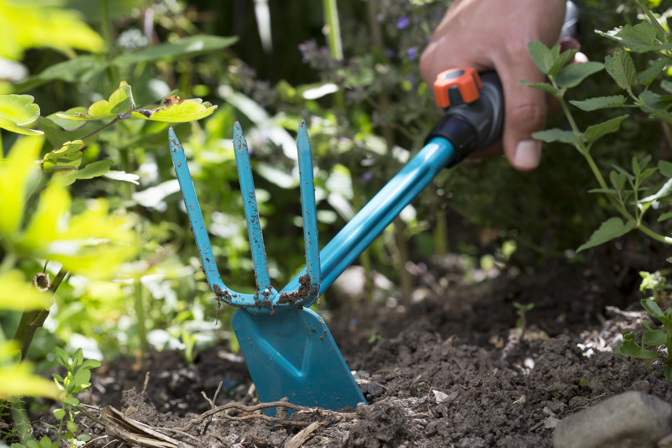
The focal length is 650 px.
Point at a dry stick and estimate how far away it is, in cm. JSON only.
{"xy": [265, 416], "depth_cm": 37.5}
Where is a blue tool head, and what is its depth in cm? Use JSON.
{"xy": [269, 311], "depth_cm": 38.6}
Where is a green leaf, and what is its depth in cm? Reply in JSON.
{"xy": [176, 50], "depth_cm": 50.8}
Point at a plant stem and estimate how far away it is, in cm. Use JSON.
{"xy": [36, 318], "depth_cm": 36.6}
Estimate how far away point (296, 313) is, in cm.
38.8
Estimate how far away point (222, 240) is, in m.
0.707
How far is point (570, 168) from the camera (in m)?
0.562
